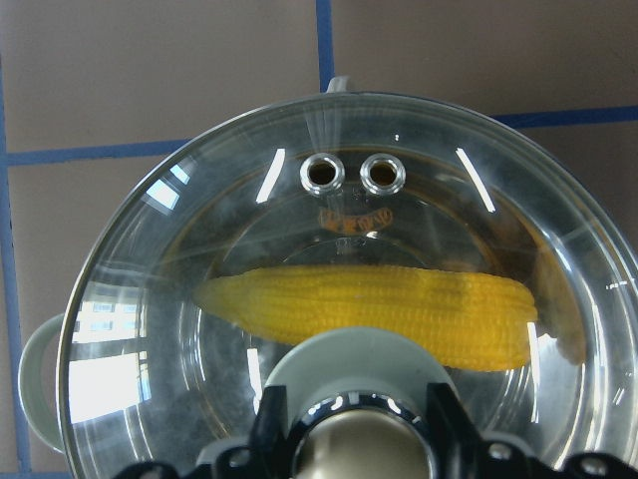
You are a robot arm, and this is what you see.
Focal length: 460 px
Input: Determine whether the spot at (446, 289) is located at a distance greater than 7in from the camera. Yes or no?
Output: yes
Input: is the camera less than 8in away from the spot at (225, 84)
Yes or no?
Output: no
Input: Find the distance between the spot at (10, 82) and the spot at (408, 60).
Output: 11.3in
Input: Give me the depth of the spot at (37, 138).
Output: 13.2in
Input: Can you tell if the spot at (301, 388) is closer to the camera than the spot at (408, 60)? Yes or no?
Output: yes
